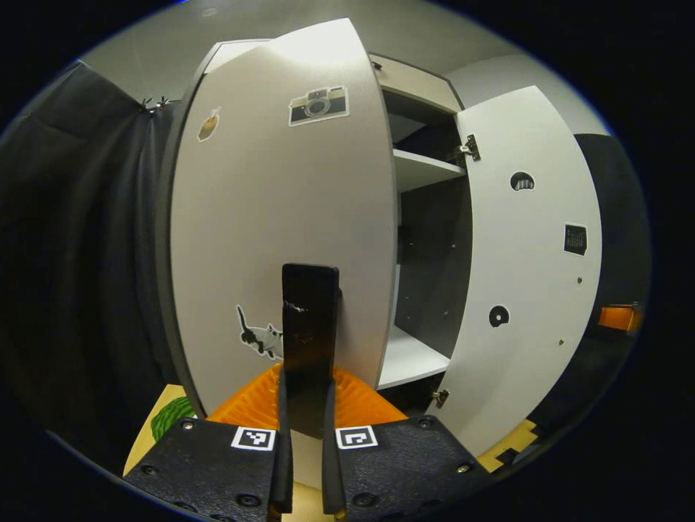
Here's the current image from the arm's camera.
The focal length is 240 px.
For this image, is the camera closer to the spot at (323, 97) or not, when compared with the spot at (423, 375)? Yes
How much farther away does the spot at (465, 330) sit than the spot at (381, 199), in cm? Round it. 27 cm
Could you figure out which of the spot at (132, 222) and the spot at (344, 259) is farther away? The spot at (132, 222)
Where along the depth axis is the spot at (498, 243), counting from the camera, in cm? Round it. 33 cm
